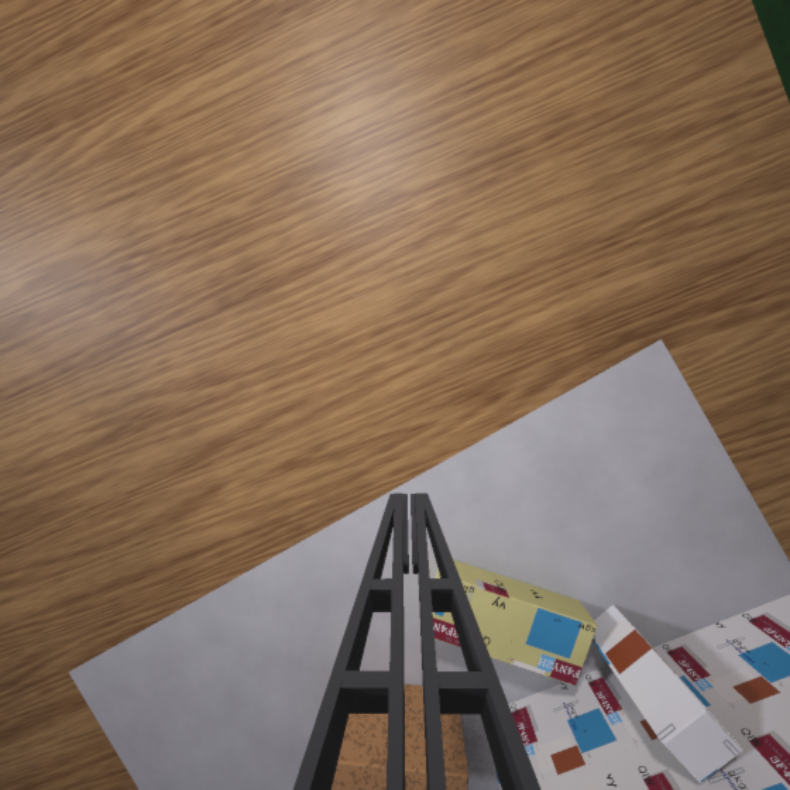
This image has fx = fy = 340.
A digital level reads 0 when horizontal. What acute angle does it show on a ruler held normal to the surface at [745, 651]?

~0°

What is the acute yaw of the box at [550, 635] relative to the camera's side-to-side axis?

~17°

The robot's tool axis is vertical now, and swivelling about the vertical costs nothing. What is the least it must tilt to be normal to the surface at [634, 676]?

~90°

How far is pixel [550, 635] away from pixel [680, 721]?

~66 millimeters

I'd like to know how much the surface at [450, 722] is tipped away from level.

~90°

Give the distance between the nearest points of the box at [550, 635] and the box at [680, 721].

~10 millimeters

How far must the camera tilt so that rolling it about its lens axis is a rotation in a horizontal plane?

~4°

